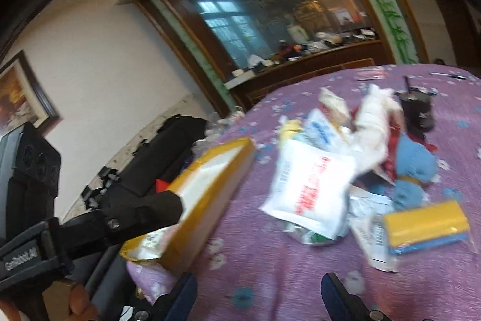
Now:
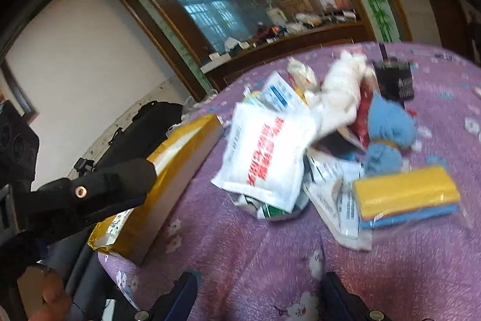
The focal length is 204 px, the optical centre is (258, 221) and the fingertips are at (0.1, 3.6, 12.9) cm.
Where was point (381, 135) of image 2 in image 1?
[407, 173]
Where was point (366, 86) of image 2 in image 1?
[393, 120]
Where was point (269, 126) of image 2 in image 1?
[316, 164]
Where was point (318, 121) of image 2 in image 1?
[358, 161]
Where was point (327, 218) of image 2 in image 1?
[364, 245]
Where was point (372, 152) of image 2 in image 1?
[399, 189]
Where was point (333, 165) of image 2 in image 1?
[367, 198]
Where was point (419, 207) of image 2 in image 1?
[436, 236]
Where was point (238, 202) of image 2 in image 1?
[287, 229]
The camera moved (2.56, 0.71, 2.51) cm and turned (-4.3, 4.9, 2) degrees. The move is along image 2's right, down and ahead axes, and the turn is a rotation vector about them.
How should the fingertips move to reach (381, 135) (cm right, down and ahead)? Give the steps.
Match in image 1: (407, 173)
Lens distortion: too large to triangulate
Depth by eye ≈ 12.9 cm
Right of the camera ≈ 9.7 cm
Down from the camera ≈ -6.8 cm
From the fingertips = (right, down, depth) − fingertips = (9.7, -6.8, 12.9) − (0.1, 3.6, 12.9) = (9.6, -10.4, 0.0) cm
Is that point where the fingertips would close? no
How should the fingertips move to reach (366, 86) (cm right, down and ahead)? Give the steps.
Match in image 1: (393, 120)
Lens distortion: too large to triangulate
Depth by eye ≈ 18.8 cm
Right of the camera ≈ 13.6 cm
Down from the camera ≈ -17.1 cm
From the fingertips = (right, down, depth) − fingertips = (13.6, -17.1, 18.8) − (0.1, 3.6, 12.9) = (13.5, -20.7, 5.9) cm
Is that point where the fingertips would close? no
